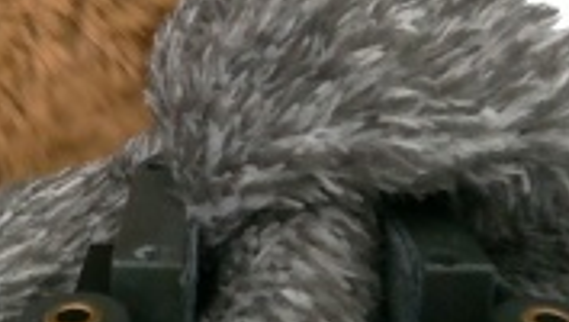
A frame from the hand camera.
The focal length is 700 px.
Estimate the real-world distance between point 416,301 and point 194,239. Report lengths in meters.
About 0.025 m.
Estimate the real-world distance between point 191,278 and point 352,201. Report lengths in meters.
About 0.021 m.
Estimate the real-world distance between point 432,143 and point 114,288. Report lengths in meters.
About 0.038 m.
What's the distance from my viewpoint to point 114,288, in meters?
Maybe 0.072 m.
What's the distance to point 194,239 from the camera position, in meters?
Close to 0.081 m.
